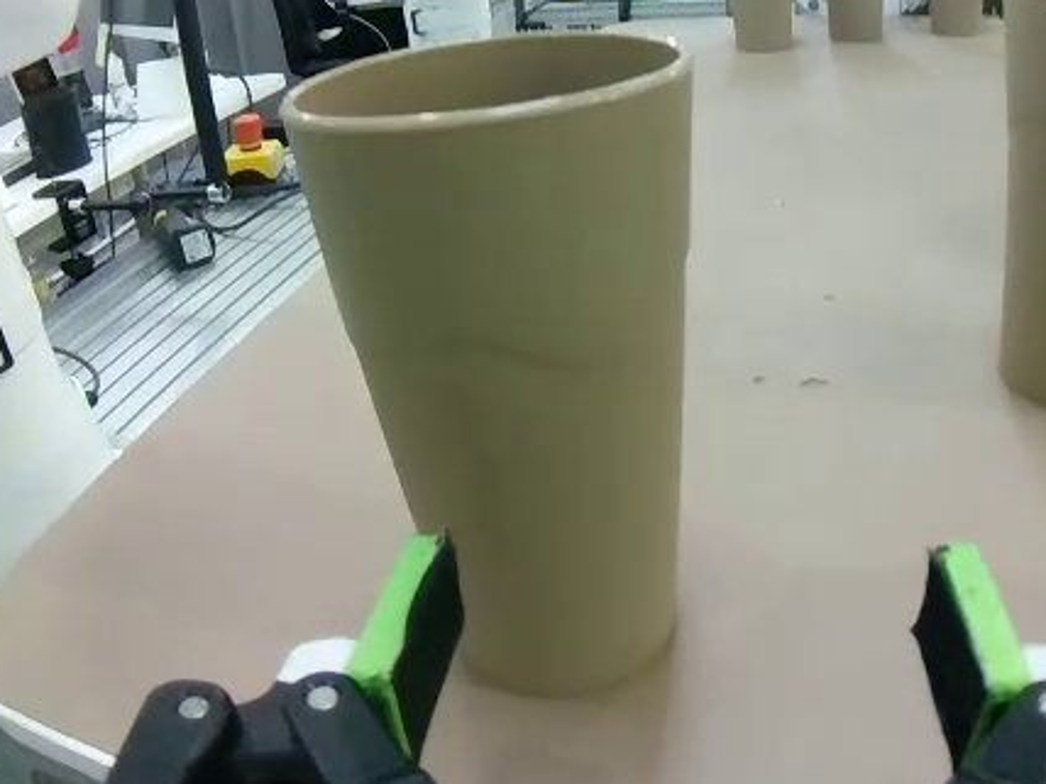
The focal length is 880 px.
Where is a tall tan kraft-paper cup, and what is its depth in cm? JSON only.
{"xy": [494, 186], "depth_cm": 15.0}
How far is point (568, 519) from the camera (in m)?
0.192
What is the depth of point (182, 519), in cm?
30.2
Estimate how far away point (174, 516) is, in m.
0.302
